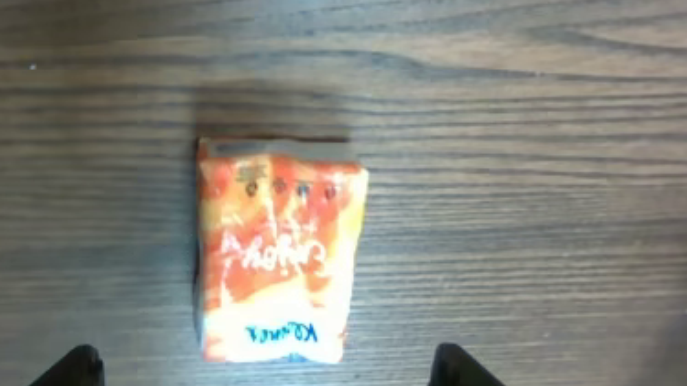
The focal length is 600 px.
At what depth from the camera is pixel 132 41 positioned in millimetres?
178

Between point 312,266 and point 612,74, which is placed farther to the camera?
point 612,74

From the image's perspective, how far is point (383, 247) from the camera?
229 mm

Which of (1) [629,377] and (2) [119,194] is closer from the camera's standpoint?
(2) [119,194]

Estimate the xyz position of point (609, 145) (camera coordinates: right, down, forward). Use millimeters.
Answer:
(95, -18, 230)

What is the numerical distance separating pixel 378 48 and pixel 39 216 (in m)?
0.129

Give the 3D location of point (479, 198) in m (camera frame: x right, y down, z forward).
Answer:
(0.049, 0.002, 0.228)

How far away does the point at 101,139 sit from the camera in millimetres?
189

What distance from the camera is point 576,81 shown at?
21.6cm

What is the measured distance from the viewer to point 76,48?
175mm

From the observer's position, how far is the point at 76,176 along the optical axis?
19.2 cm

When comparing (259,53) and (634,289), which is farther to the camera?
(634,289)

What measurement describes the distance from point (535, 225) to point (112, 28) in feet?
0.554

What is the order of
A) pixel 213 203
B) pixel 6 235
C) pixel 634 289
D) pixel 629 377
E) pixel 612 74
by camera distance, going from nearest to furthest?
pixel 213 203 → pixel 6 235 → pixel 612 74 → pixel 634 289 → pixel 629 377

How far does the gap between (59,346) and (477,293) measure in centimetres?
16.4

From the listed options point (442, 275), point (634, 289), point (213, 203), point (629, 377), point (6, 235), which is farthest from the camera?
point (629, 377)

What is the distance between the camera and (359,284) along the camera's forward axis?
23.4cm

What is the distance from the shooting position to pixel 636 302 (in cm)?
26.4

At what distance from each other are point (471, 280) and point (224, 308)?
4.07 inches

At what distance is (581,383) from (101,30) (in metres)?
0.244

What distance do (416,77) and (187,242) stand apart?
99mm

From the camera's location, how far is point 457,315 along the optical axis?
9.81 inches

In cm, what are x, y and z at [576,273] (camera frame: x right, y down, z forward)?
(9.0, 3.1, 25.2)
